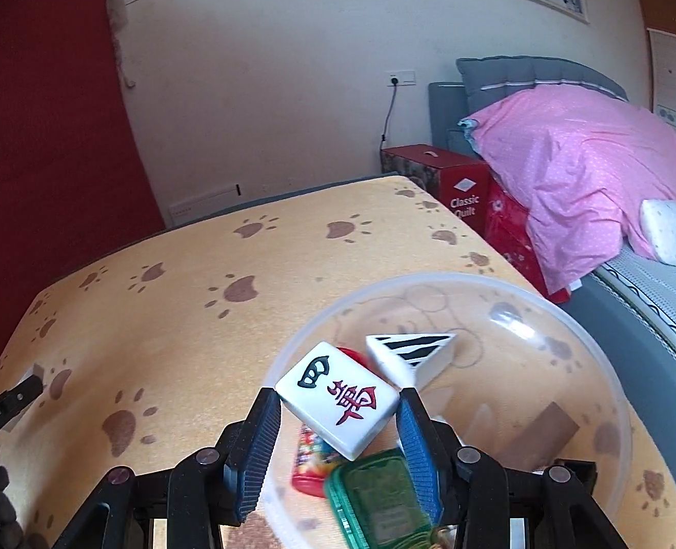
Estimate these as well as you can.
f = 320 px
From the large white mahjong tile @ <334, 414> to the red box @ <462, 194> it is 1318 mm.
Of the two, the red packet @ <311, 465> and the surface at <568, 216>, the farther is the surface at <568, 216>.
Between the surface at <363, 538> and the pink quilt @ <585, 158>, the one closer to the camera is the surface at <363, 538>.
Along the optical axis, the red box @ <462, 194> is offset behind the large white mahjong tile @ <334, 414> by 1142 mm.
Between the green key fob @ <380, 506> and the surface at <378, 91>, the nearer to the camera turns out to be the green key fob @ <380, 506>.
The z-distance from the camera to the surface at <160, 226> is 1429 mm.
